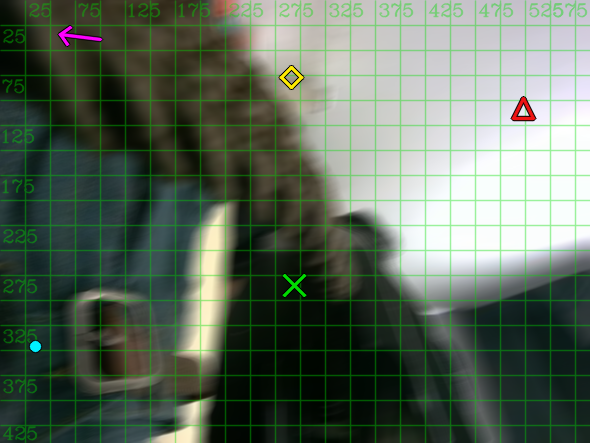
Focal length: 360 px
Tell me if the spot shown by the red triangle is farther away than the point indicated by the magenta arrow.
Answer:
Yes.
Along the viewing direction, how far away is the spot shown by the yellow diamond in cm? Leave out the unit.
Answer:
76.2
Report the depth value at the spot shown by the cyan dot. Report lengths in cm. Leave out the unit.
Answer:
10.6
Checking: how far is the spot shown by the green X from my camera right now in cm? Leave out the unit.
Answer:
6.5
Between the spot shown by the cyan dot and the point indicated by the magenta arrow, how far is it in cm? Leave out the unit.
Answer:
10.5
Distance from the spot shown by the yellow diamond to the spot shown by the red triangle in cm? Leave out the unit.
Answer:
57.5
